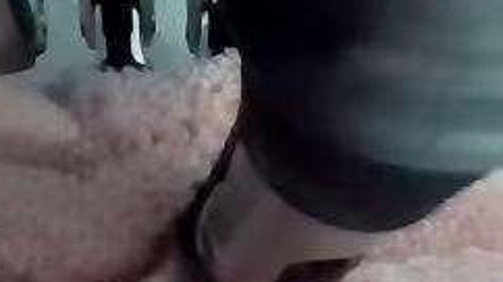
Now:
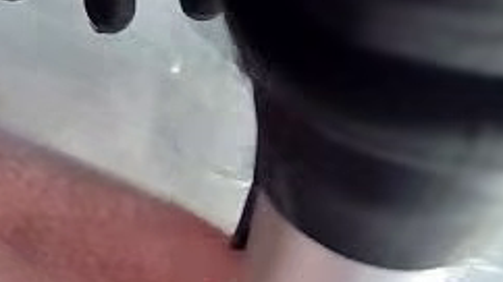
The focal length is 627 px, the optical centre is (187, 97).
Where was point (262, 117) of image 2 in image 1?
on the gripper
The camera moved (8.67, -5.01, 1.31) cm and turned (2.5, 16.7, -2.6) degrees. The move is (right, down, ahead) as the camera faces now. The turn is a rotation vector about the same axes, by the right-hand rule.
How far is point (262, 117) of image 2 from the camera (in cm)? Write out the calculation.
Match in image 1: it moves with the camera, so can't triangulate
Depth ≈ 8.4 cm
